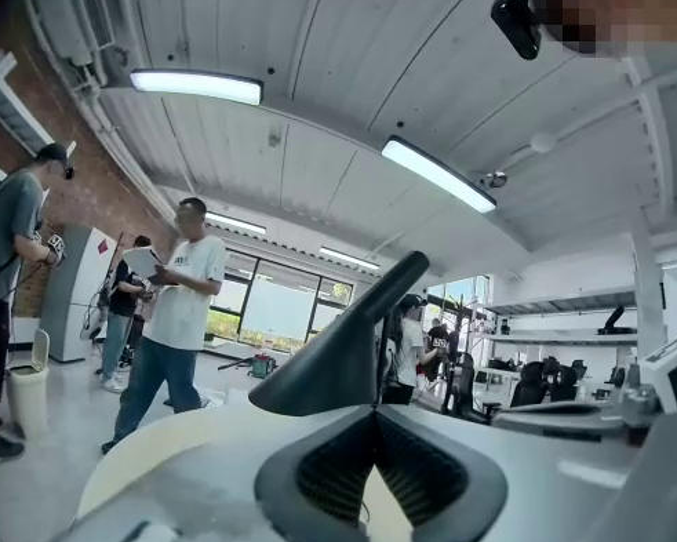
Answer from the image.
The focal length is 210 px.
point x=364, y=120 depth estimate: 1.49 m
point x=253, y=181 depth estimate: 2.59 m
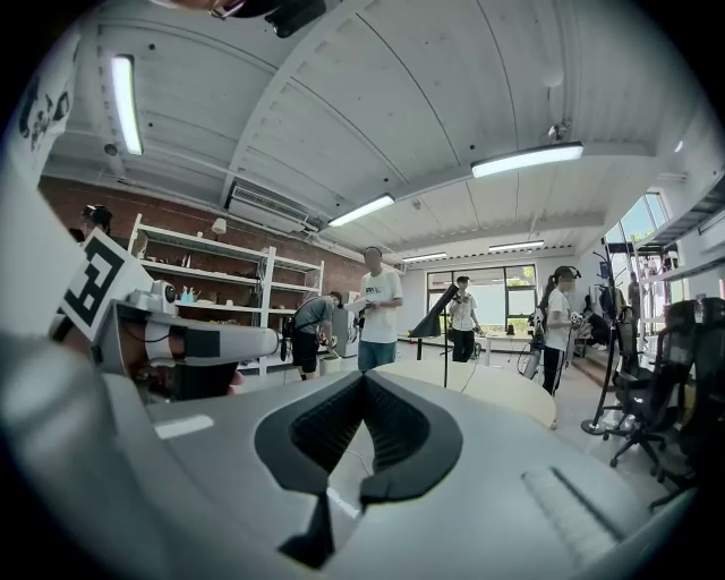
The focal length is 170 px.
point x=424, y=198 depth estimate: 2.22 m
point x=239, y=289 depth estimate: 2.32 m
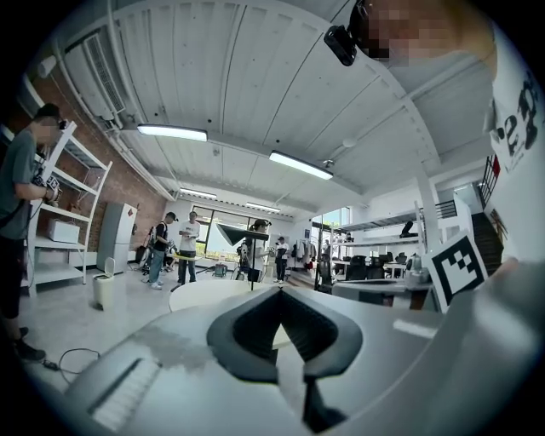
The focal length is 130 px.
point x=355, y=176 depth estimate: 2.31 m
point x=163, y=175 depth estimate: 2.73 m
